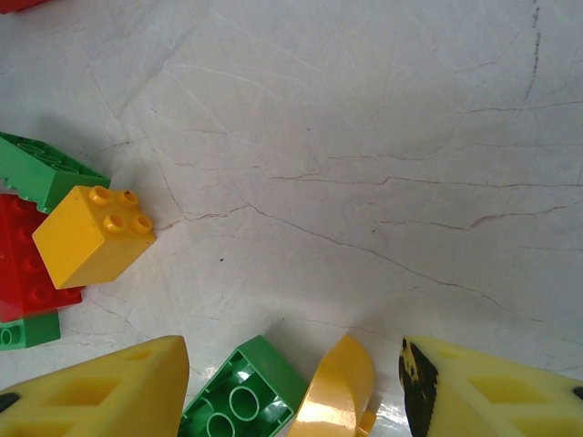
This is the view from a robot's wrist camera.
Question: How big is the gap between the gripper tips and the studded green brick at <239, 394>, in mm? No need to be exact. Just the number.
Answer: 61

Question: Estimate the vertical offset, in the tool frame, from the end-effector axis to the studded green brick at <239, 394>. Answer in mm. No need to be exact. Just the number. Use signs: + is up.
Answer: -50

